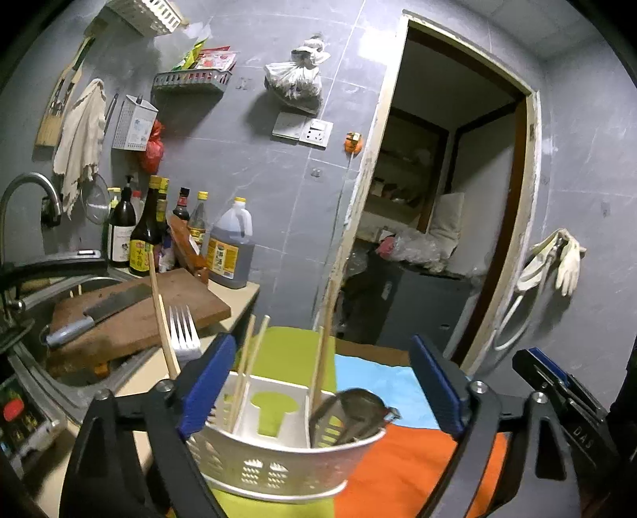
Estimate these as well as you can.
**Question:** What's the additional depth of the colourful cloth at column 402, row 469 compared with the dark ladle at column 350, row 411, in cm?
**Answer:** 4.0 cm.

**Question:** Please tell me the depth of point column 376, row 249 as seen from the camera. Give it in cm.
**Answer:** 174.9 cm.

**Question:** Say how far the cutting board at column 135, row 314 is from the colourful cloth at column 402, row 469. Give it in cm.
**Answer:** 49.2 cm.

**Question:** Quick one: depth of the cutting board at column 135, row 314, in cm?
**Answer:** 34.4 cm.

**Question:** Estimate the true distance between the dark ladle at column 350, row 411 and point column 434, row 338. Give it in cm.
**Answer:** 126.0 cm.

**Question:** From the camera, how far is point column 220, row 221, in cm?
**Answer:** 64.8 cm.

**Question:** Straight-line distance, point column 340, row 432 to point column 220, row 221, in cm?
**Answer:** 61.6 cm.

